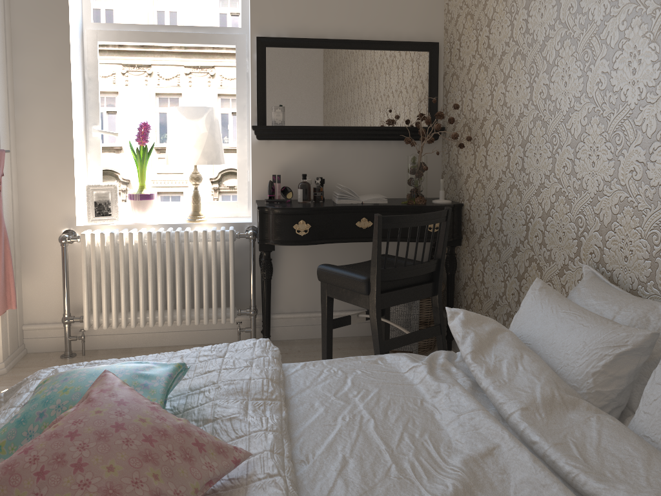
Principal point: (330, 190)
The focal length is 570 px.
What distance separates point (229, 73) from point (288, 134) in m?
0.58

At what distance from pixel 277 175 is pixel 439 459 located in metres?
2.16

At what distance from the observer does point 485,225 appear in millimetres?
2803

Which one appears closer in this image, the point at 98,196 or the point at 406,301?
the point at 406,301

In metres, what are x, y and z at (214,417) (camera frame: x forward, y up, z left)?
(1.26, -0.50, 0.26)

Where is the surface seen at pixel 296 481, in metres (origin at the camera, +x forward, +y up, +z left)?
(1.11, -0.57, 0.07)

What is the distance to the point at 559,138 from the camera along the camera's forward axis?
2.14 metres

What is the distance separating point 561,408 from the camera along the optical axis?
127 centimetres

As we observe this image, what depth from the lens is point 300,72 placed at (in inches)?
127

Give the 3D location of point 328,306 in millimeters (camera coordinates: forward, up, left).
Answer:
(2609, -530, 7)

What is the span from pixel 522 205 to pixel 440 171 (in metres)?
1.01

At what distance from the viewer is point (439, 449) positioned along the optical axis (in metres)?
1.23

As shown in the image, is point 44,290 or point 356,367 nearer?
point 356,367

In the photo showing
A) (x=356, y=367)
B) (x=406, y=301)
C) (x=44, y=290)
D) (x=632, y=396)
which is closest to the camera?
(x=632, y=396)

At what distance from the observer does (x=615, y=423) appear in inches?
46.4

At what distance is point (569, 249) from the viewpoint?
2.08 m

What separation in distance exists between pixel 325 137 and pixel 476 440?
223cm

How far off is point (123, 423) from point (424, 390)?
82 centimetres

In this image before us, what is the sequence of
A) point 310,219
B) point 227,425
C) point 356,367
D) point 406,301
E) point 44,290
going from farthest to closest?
point 44,290, point 310,219, point 406,301, point 356,367, point 227,425

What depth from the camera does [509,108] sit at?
8.32 feet

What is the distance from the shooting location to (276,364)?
155cm

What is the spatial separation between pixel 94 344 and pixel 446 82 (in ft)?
8.13

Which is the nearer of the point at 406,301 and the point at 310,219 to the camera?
the point at 406,301
